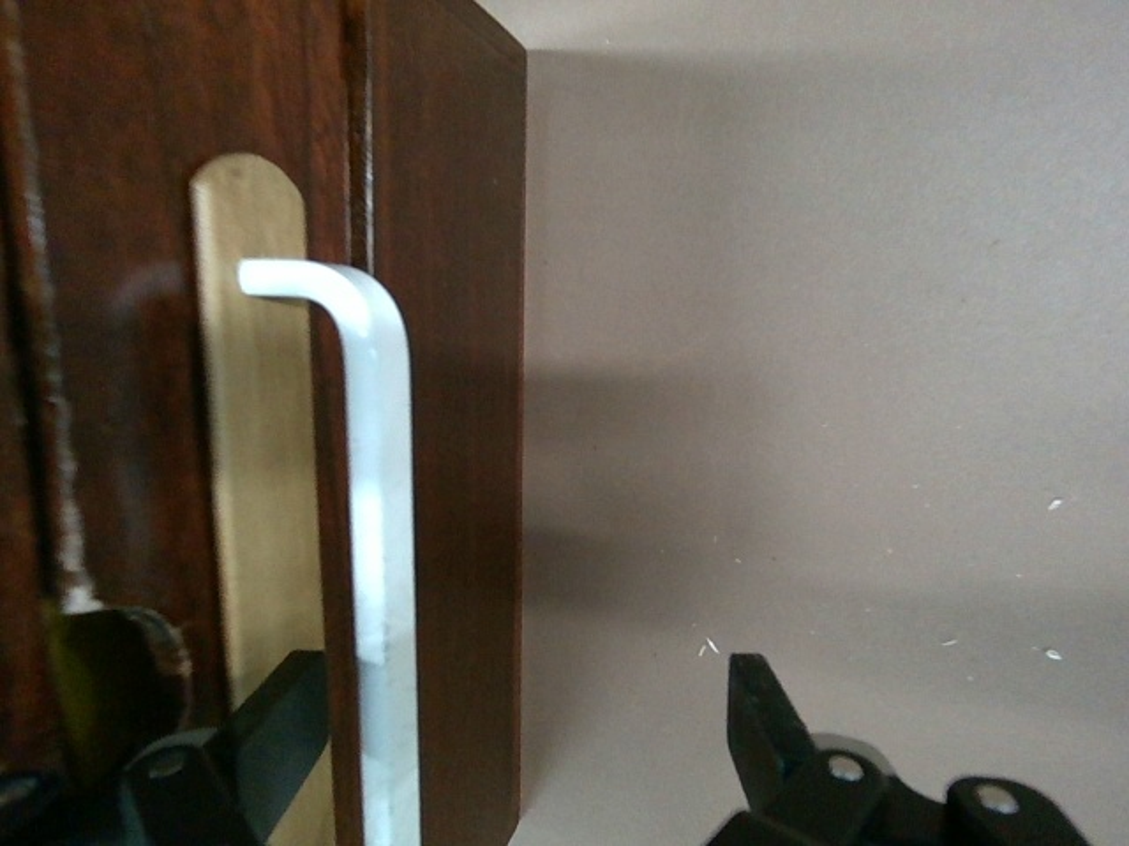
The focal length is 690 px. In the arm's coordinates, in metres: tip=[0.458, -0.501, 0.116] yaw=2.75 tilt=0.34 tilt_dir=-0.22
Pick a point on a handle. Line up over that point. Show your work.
Handle: at (376, 510)
Going straight down, the gripper lands at: (647, 536)
Offset right in the image: about -0.019 m
Offset up in the image: about 0.051 m
Image right, in the arm's axes = (cos(yaw), sin(yaw)) = (cos(2.75), sin(2.75)) = (-0.924, 0.382)
Image up, in the arm's axes = (-sin(yaw), cos(yaw)) = (-0.382, -0.924)
Move = offset right * image right + offset up * image up = -0.019 * (-0.924, 0.382) + 0.051 * (-0.382, -0.924) = (-0.002, -0.054) m
Goal = tip + move = (0.458, -0.501) + (-0.002, -0.054) = (0.456, -0.555) m
Distance to move = sqrt((-0.002)^2 + (-0.054)^2) = 0.054 m
Lined up before the move (within 0.02 m)? 0.054 >= 0.02, so no
